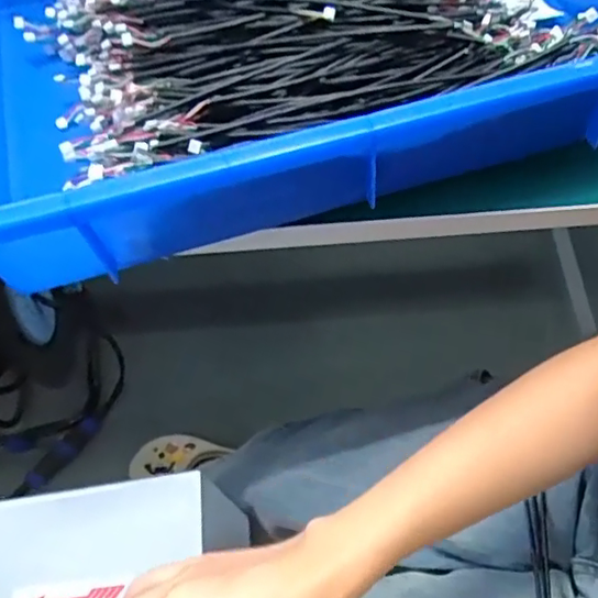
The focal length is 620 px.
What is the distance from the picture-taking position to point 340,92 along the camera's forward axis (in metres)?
0.379

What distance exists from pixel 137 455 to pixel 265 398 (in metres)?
0.221

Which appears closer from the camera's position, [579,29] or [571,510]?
[579,29]

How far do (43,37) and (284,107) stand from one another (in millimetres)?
200

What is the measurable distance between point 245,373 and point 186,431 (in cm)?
13.5

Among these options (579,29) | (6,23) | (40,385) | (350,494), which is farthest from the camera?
(40,385)

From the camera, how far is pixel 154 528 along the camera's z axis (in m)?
0.410

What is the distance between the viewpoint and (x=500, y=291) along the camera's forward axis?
1031 millimetres

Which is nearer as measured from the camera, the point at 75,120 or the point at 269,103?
the point at 269,103

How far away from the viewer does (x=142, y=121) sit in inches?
15.37

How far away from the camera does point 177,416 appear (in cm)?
106.7

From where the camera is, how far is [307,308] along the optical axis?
1.086 meters

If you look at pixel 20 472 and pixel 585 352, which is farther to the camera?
pixel 20 472

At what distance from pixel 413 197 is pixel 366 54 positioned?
10.1cm

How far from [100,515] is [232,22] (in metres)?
0.333

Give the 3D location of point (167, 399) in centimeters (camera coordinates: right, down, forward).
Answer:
(-21.3, 16.7, 106.9)

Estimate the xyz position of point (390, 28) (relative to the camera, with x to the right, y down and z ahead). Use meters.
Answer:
(0.060, -0.175, 0.392)

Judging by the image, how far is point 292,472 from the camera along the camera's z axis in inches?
22.67

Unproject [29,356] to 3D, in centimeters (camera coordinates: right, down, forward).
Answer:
(-40.3, 8.7, 100.2)

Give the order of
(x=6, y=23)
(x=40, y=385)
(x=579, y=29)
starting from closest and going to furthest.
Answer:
(x=579, y=29)
(x=6, y=23)
(x=40, y=385)

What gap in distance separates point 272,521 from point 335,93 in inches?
16.53

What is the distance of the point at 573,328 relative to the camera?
3.340 ft

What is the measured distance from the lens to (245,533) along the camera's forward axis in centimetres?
58.2
